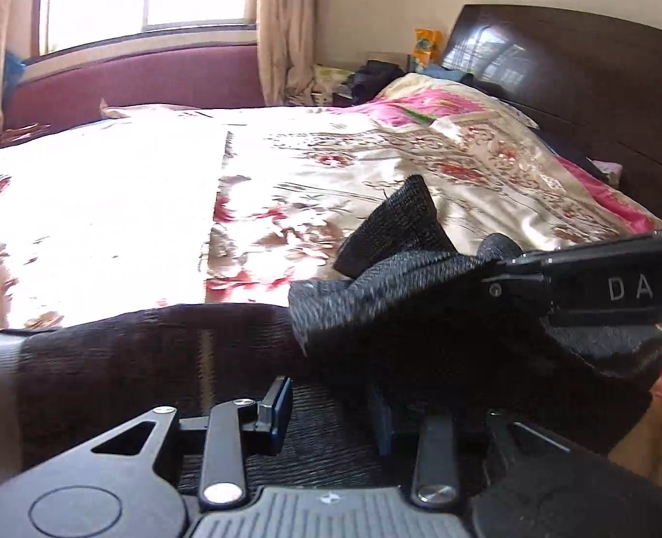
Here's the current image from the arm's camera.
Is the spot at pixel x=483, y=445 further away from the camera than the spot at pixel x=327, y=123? No.
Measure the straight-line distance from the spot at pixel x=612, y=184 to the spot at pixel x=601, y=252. 0.898 metres.
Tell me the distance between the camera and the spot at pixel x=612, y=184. 0.730 metres.
